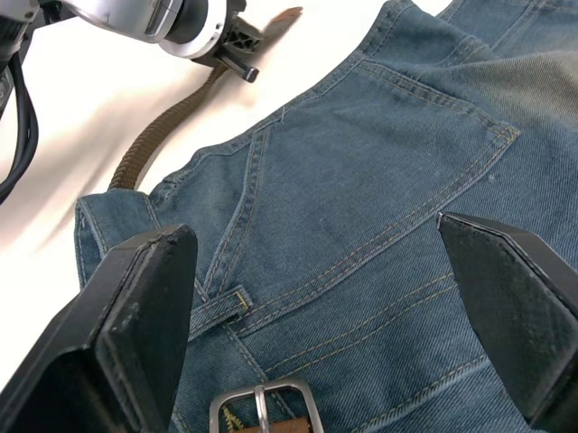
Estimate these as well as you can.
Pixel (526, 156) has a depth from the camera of 22.7 centimeters.
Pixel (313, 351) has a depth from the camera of 17.8 centimeters.
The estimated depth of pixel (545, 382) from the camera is 6.2 centimeters.
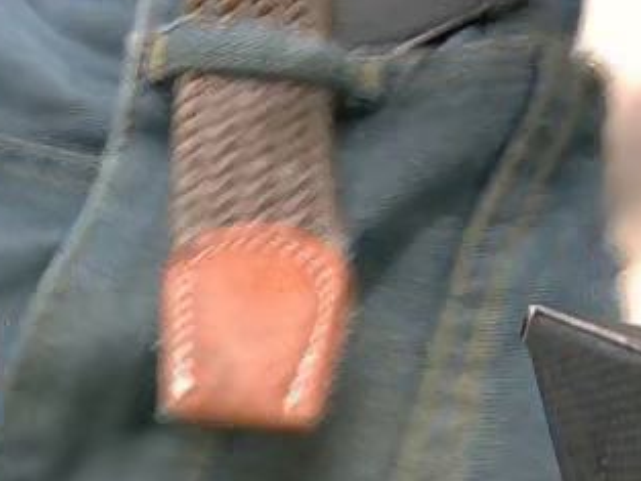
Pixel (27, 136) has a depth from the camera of 25.2 centimeters.
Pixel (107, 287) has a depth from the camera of 21.1 centimeters.
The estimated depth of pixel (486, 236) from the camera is 21.2 centimeters.
